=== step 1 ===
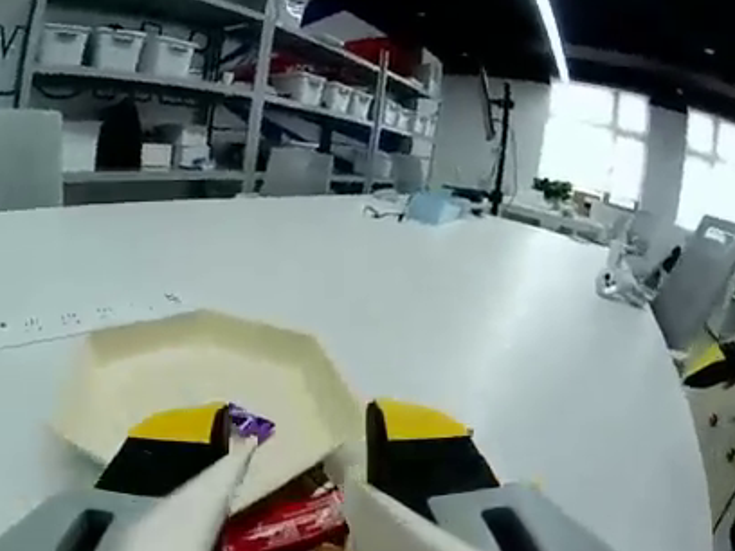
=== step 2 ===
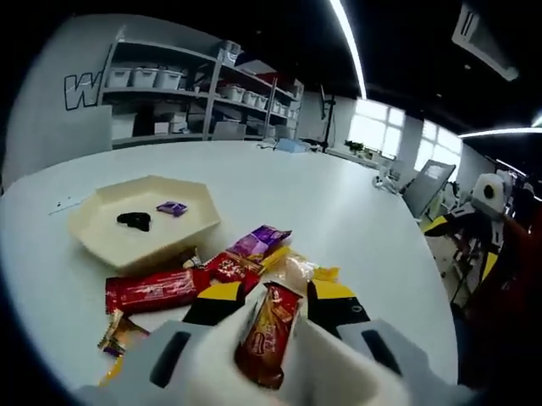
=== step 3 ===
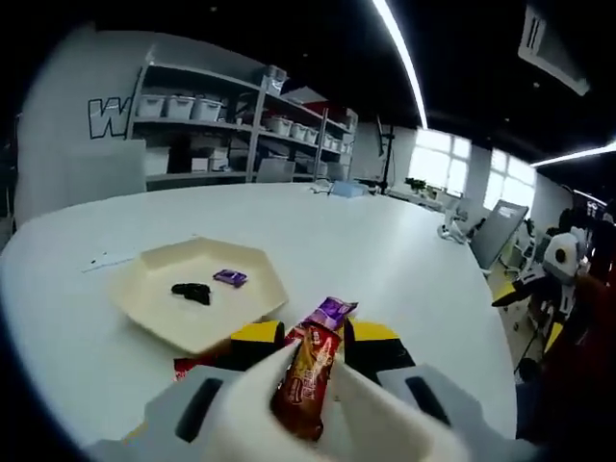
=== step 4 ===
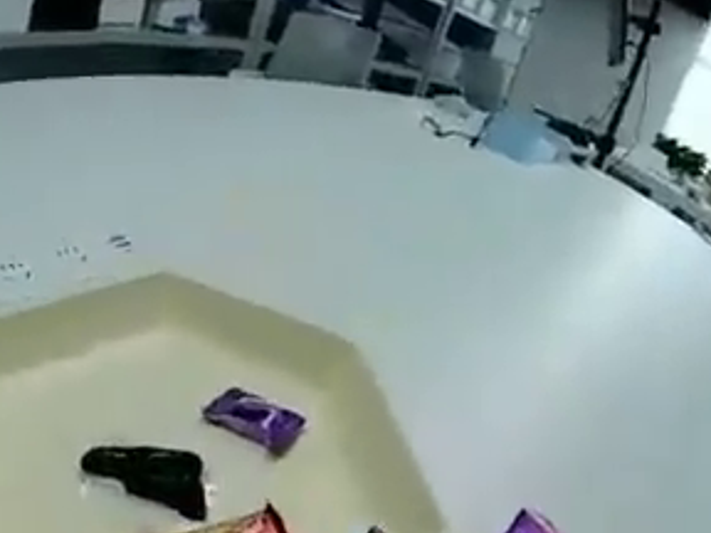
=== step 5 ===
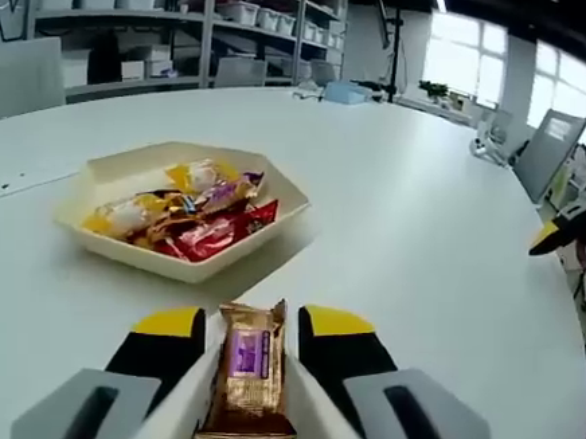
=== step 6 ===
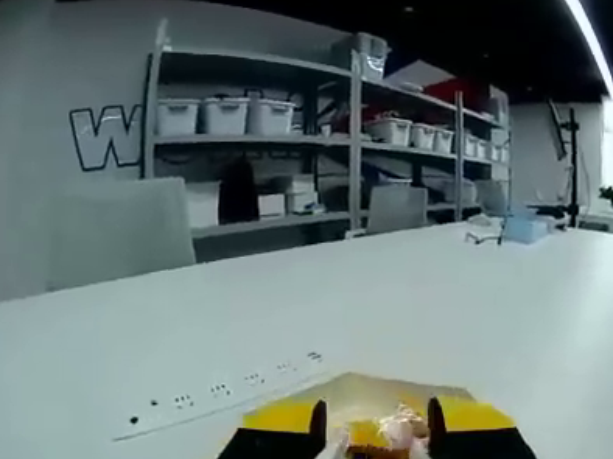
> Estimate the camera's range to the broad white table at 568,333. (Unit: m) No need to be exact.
Approximately 0.34 m.
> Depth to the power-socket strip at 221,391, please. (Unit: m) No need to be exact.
Approximately 0.31 m.
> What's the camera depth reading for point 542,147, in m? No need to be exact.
Approximately 4.02 m.
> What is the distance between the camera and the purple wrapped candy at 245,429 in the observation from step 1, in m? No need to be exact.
Approximately 0.22 m.
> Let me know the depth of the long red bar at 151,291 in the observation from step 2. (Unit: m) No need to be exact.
Approximately 0.10 m.
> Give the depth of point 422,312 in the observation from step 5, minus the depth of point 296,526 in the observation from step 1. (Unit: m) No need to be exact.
0.03 m.
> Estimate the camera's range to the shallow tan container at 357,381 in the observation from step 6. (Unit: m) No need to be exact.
Approximately 0.27 m.
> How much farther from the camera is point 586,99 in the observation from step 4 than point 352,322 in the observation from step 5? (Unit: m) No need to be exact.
4.47 m.
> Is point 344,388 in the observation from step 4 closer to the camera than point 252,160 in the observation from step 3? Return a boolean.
True
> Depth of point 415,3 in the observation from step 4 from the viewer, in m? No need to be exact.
Approximately 3.34 m.
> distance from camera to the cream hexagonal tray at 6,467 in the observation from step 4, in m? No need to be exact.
Approximately 0.16 m.
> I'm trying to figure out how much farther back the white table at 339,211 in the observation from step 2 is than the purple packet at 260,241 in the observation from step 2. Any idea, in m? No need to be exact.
Approximately 0.17 m.
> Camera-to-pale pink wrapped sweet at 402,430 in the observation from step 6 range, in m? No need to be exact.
Approximately 0.20 m.
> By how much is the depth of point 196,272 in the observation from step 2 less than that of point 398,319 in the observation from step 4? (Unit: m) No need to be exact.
0.24 m.
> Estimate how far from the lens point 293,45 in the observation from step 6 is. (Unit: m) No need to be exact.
Approximately 2.65 m.
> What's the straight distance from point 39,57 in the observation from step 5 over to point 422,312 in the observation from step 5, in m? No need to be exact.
Approximately 1.10 m.
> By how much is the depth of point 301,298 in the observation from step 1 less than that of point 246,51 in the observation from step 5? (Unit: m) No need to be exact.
2.56 m.
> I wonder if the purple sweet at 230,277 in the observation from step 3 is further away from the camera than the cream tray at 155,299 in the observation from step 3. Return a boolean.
True
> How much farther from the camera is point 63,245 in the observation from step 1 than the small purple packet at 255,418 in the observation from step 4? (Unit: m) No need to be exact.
0.24 m.
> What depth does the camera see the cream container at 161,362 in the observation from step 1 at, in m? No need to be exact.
Approximately 0.27 m.
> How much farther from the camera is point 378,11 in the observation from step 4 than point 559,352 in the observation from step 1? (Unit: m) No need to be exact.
2.98 m.
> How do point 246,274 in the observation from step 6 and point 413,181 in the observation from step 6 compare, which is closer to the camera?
Point 246,274 in the observation from step 6.
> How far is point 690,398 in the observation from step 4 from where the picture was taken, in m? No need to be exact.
Approximately 0.41 m.
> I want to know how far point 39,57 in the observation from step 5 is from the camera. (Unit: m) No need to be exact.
Approximately 0.51 m.
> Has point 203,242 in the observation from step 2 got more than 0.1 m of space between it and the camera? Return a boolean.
True
